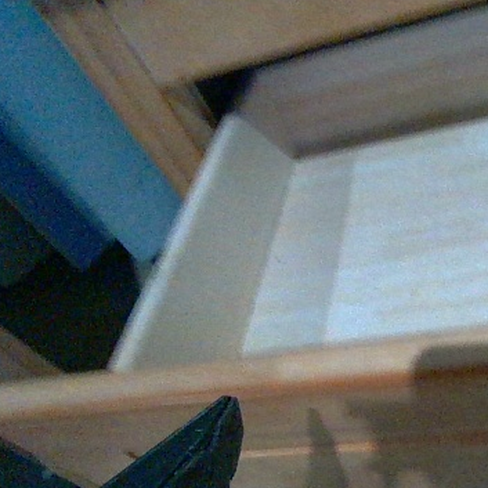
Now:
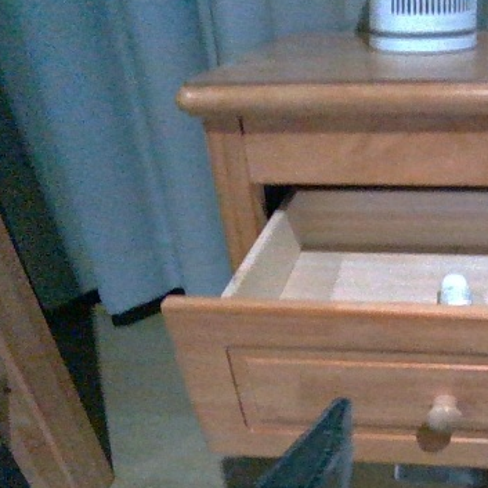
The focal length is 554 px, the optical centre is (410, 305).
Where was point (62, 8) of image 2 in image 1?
out of view
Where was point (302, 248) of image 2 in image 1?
[293, 155]
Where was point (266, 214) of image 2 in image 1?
[211, 125]
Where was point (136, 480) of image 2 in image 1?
hidden
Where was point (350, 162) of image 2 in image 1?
[298, 1]
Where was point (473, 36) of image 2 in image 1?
out of view
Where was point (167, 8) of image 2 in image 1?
out of view
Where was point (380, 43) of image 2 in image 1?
out of view
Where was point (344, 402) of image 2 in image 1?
on the gripper
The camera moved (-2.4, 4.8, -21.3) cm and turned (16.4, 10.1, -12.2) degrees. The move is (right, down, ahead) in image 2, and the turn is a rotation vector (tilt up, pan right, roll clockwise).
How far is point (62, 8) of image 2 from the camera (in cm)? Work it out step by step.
In image 1: out of view, so can't triangulate
Estimated depth ≈ 73.2 cm
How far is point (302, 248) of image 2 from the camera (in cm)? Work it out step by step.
In image 1: (293, 155)
Lens distortion: small
Without the rotation = (293, 155) rotated by (-16.4, -10.1, 12.2) degrees = (212, 281)
Parallax in x = 212 - 302 = -90 px
Pixels from centre = 212 - 410 = -198 px
Depth = (focal length × move right - pixels from centre × move ahead) / parallax = (554 × (-2.4) - (-198) × (-21.3)) / (-90) = (-1329.6 - 4217.4) / (-90) = -5547 / (-90) = 61.6 cm
